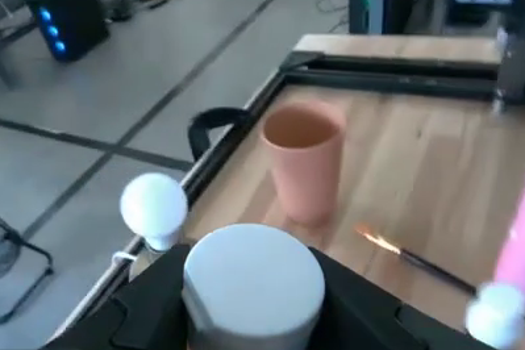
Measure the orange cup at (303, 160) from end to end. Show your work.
Actual size ≈ 13.6 cm
Opposite edges: (303, 101), (303, 223)
Size in pixels = 223 − 101 = 122 px
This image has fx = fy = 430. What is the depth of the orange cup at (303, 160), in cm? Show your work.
Distance from the camera = focal length × actual size ÷ size in pixels = 430 × 13.6 ÷ 122 = 47.9 cm
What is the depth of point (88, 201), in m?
2.00
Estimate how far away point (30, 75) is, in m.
3.32
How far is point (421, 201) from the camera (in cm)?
48.3
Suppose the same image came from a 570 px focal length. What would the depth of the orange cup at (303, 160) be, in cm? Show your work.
Distance from the camera = focal length × actual size ÷ size in pixels = 570 × 13.6 ÷ 122 = 63.5 cm
